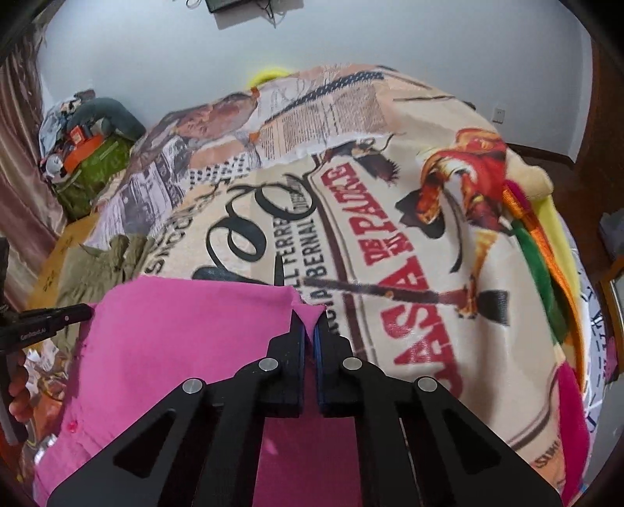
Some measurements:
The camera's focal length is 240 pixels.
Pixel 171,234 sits 21.1 centimeters from the camera.
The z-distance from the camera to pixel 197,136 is 39.7 centimeters.
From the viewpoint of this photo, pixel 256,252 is 16.9 centimeters away.
